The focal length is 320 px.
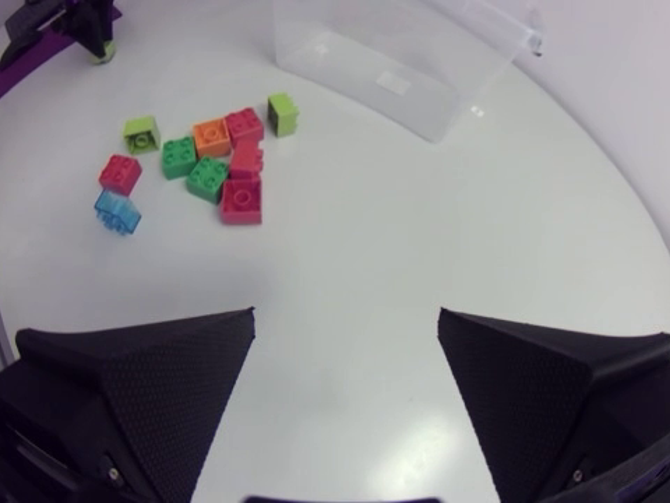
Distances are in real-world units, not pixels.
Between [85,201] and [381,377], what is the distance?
31.3 centimetres

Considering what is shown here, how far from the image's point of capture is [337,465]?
7.71 inches

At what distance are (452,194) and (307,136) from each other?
0.529 ft

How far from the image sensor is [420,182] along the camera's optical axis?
12.11 inches

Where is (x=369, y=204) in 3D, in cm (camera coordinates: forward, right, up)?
(28.6, 3.1, 4.2)

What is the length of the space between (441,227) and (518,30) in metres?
0.193

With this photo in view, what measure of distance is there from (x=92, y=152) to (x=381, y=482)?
1.350 ft

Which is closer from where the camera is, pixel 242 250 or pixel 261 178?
pixel 242 250

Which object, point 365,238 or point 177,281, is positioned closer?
point 177,281

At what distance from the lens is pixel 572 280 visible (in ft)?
0.977

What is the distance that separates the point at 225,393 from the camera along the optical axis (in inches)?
3.39

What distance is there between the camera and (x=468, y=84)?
24.4 cm

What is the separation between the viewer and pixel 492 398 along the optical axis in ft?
0.227

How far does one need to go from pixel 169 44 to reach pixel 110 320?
383mm

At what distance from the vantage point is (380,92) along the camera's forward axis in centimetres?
31.1

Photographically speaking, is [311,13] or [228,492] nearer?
[228,492]

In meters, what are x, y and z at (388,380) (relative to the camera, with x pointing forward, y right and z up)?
(0.228, 0.040, -0.100)

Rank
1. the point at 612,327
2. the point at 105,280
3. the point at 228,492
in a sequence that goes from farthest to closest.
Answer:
the point at 612,327 → the point at 105,280 → the point at 228,492

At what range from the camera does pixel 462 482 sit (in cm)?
19.9

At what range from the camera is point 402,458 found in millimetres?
204

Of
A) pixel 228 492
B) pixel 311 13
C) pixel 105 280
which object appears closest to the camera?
pixel 228 492

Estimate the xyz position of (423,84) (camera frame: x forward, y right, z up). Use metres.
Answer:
(0.272, 0.086, 0.163)

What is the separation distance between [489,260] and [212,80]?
0.369 meters
